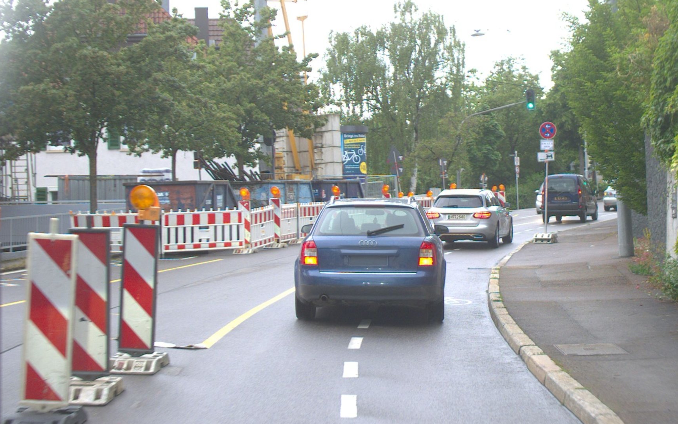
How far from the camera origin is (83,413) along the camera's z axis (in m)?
8.85

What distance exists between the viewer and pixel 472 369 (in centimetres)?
1186

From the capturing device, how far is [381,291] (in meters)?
14.4

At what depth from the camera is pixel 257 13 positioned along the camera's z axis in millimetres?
45608

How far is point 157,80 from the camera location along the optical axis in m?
34.7

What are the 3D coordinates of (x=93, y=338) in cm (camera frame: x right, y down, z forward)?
(-177, 91, 971)

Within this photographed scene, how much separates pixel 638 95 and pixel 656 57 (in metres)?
2.58

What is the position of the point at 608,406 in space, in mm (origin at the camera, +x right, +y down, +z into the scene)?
(1827, 1307, 9159)

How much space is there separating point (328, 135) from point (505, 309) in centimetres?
3445

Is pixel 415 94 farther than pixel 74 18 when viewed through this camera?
Yes

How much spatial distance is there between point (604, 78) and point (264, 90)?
22.3 metres

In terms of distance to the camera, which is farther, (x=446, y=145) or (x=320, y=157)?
(x=446, y=145)

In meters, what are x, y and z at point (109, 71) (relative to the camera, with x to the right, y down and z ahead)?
(-5.51, -3.34, 32.26)

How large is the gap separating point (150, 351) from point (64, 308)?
285cm

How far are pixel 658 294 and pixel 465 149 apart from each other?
47.4m

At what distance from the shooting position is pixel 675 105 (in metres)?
17.1

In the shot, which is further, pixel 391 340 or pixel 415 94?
pixel 415 94

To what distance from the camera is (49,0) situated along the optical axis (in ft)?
114

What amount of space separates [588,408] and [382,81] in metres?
66.3

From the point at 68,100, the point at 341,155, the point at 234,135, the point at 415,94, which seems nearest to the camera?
the point at 68,100

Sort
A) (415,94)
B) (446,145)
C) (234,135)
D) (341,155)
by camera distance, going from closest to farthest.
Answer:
(234,135)
(341,155)
(446,145)
(415,94)

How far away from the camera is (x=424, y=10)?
253 ft

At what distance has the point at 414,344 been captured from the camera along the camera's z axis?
13999 mm
